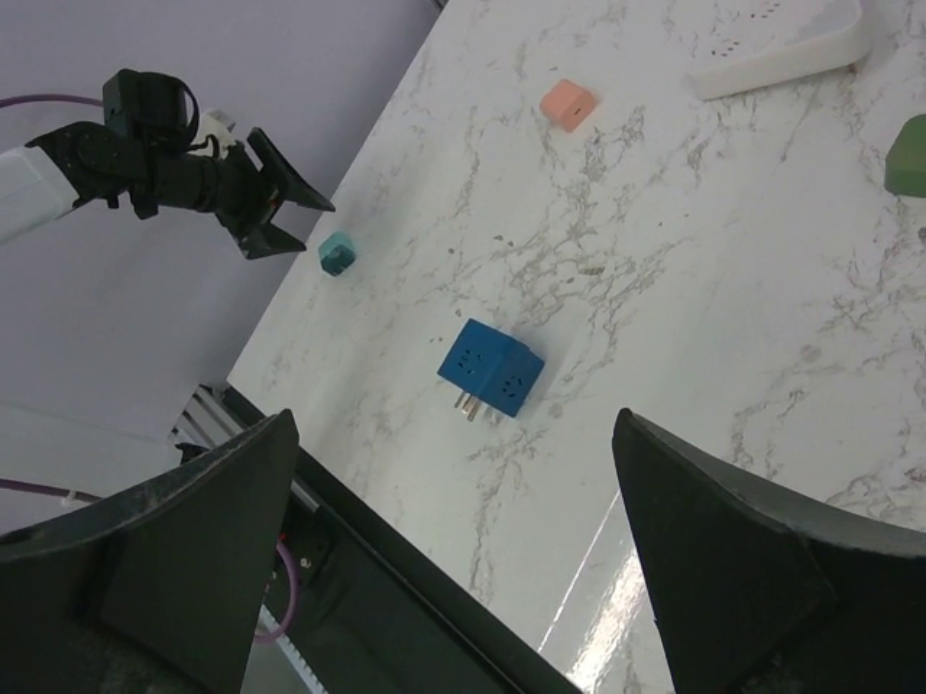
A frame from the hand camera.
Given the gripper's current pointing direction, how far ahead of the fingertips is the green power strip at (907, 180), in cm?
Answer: Something like 24.8 cm.
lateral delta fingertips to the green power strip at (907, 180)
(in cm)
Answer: Something like 30.6 cm right.
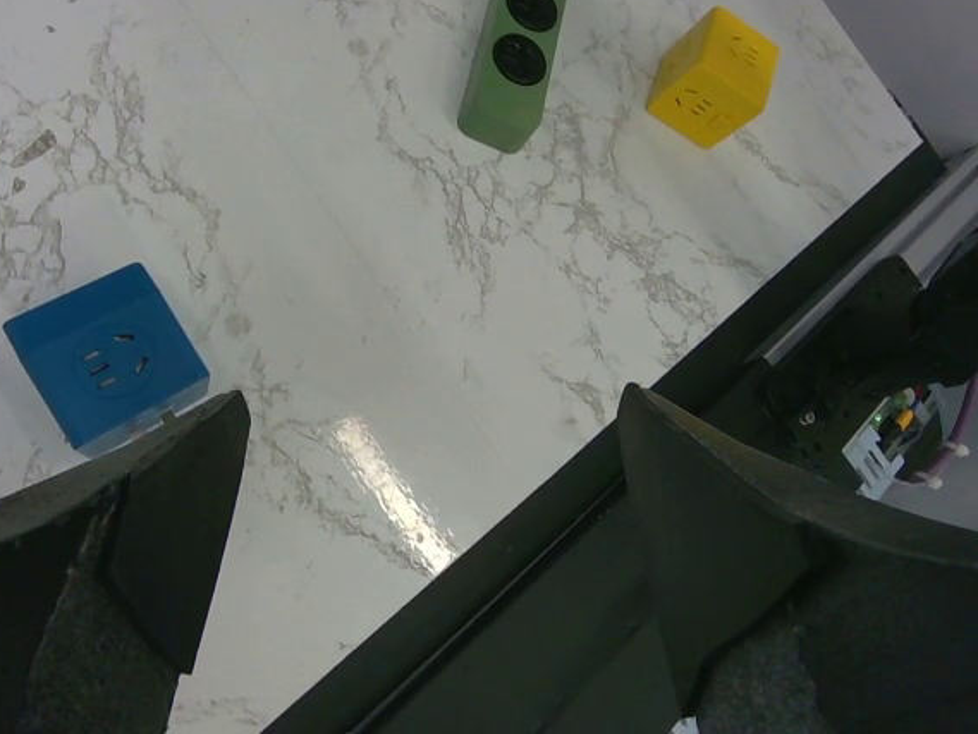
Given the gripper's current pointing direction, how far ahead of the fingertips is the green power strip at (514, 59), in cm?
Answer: Something like 31.5 cm.
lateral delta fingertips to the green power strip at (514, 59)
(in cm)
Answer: Something like 5.0 cm right.
